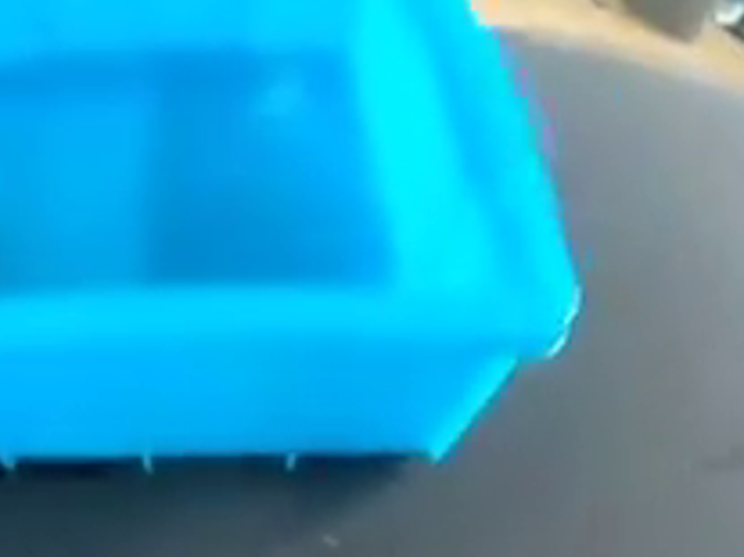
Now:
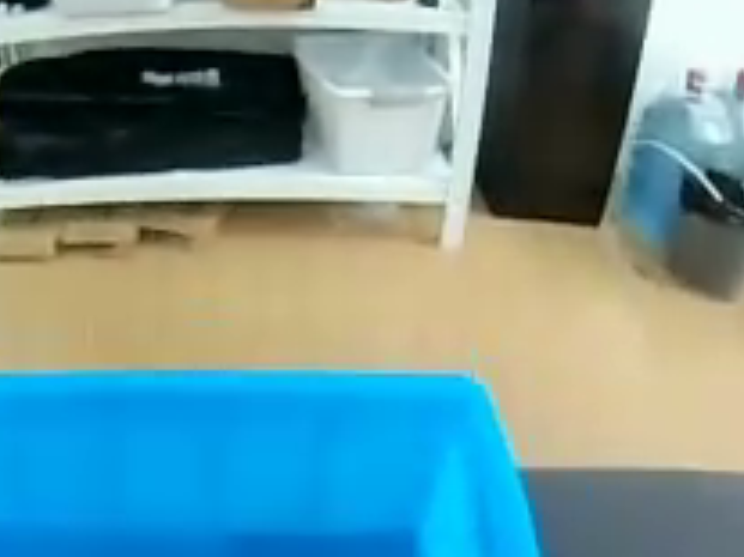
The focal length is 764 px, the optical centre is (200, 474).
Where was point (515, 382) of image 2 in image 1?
hidden
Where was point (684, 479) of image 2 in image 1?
[629, 65]
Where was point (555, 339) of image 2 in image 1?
hidden
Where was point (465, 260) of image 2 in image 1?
out of view
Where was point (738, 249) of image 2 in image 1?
out of view
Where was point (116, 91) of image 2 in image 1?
out of view
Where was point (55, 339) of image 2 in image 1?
out of view
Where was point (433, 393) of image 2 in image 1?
out of view
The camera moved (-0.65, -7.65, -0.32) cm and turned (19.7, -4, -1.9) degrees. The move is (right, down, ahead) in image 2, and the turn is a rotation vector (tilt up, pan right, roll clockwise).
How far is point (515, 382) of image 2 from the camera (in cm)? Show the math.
Match in image 1: hidden, so can't triangulate
Depth by eye ≈ 134.7 cm
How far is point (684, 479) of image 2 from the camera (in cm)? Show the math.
Match in image 1: (629, 65)
Lens distortion: too large to triangulate
Depth by eye ≈ 28.2 cm
